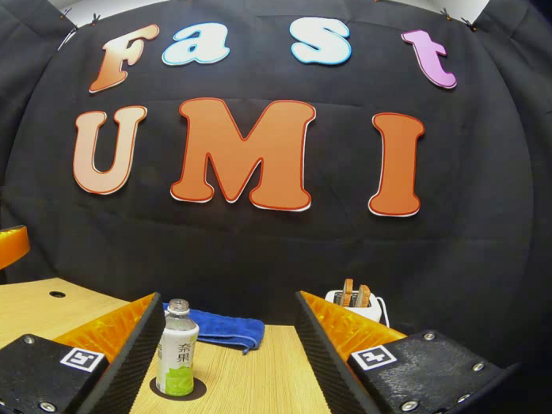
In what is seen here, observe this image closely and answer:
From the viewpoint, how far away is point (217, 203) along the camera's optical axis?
1.939 ft

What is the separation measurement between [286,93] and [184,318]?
2.008 feet

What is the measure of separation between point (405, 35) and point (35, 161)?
1474mm

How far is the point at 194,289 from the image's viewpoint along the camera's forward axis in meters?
0.604

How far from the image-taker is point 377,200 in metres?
0.583

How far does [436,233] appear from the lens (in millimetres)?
583

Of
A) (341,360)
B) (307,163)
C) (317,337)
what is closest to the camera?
(341,360)

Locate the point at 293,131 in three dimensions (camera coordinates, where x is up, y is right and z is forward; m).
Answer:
(0.204, 0.047, 0.590)

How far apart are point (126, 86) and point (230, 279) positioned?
0.744 m

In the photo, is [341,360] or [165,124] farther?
[165,124]

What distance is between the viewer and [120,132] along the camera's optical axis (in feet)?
1.986

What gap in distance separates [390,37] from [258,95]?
0.572m

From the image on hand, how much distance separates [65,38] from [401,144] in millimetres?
1648

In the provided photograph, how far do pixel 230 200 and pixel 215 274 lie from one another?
0.700 feet

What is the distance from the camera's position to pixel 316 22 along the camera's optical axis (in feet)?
2.123

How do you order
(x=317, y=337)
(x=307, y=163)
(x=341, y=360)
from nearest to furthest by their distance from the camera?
(x=341, y=360) → (x=317, y=337) → (x=307, y=163)

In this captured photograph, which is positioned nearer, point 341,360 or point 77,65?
point 341,360

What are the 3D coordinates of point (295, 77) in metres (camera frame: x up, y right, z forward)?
(0.394, 0.070, 0.611)

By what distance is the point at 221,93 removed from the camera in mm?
611

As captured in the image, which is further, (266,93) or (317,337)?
(266,93)

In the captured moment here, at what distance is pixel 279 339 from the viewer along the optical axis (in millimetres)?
549

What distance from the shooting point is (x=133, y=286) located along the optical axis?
601 millimetres

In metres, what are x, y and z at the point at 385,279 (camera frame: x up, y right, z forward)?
(-0.212, 0.289, 0.592)
